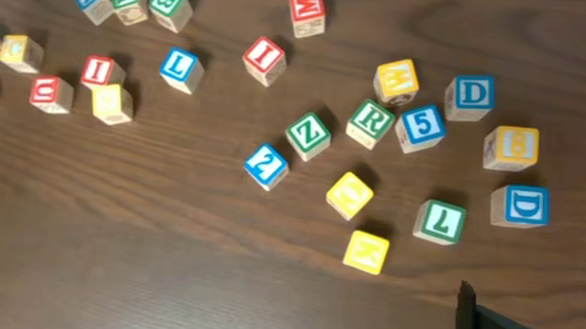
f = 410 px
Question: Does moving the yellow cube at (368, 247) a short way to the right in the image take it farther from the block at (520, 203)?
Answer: No

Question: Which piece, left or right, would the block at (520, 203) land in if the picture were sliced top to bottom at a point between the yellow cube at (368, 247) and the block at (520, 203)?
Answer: Right

